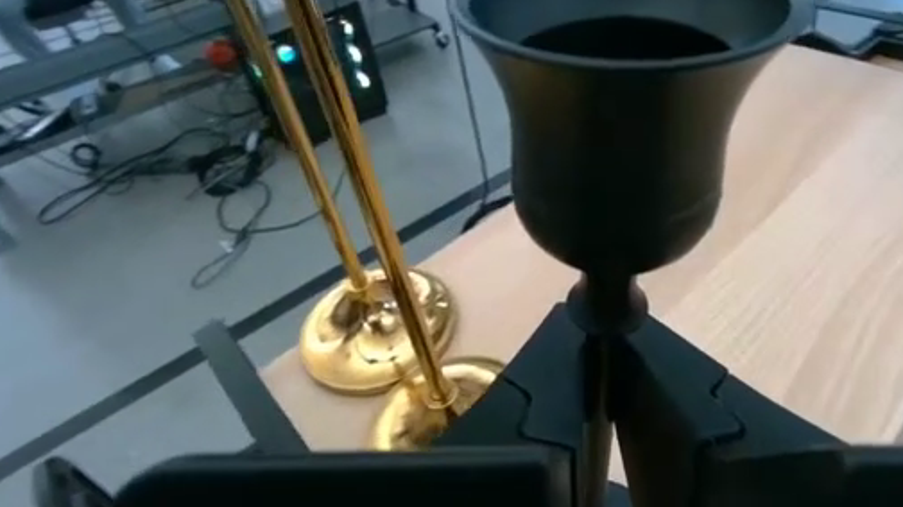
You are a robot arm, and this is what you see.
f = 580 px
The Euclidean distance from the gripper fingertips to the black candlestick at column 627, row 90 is 0.057 m.
